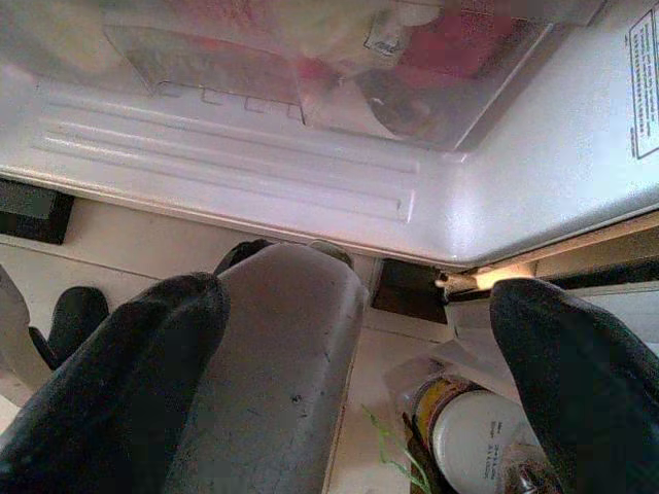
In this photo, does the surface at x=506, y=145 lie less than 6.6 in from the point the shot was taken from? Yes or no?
no
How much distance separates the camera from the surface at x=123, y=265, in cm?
It's about 58.9 cm away.
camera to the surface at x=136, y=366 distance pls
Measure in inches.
2.5 in.
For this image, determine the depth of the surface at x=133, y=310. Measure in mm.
Estimated at 72 mm.
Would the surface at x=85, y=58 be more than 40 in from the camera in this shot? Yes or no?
no
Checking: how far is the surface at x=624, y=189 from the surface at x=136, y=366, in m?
Looks like 0.218 m.
